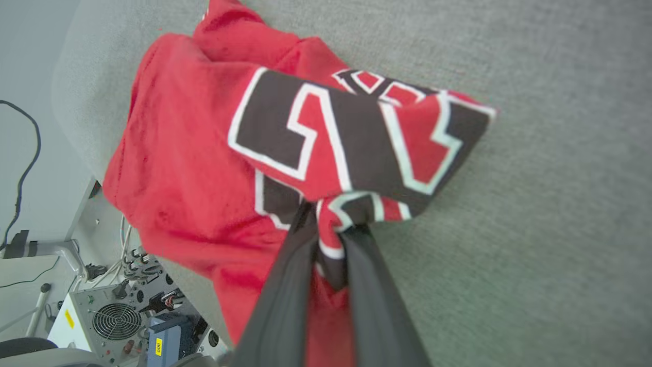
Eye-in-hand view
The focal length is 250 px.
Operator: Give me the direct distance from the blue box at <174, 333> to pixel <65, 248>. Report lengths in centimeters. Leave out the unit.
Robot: 107.5
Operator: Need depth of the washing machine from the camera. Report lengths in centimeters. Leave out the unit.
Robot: washing machine not visible
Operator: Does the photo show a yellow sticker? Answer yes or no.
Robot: yes
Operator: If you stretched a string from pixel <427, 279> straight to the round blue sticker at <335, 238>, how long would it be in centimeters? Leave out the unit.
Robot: round blue sticker not found
